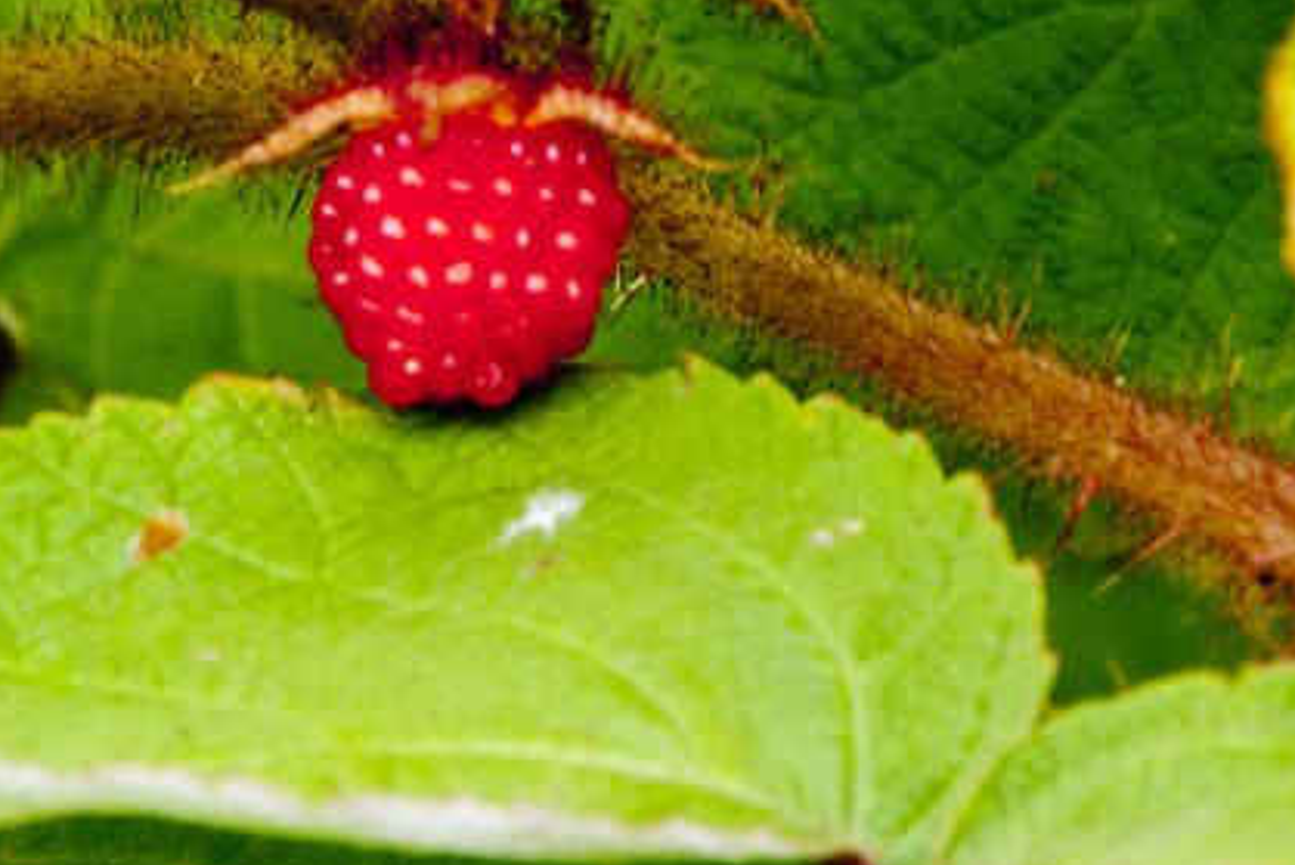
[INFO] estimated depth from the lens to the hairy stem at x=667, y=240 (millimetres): 185
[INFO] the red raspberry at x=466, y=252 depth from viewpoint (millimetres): 172
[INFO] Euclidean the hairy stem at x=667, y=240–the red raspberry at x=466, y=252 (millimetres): 15
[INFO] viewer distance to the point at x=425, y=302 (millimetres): 173
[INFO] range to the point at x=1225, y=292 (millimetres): 217
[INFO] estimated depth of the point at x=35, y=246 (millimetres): 250
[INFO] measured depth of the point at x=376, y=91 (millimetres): 175
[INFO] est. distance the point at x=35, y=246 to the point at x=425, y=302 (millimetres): 80
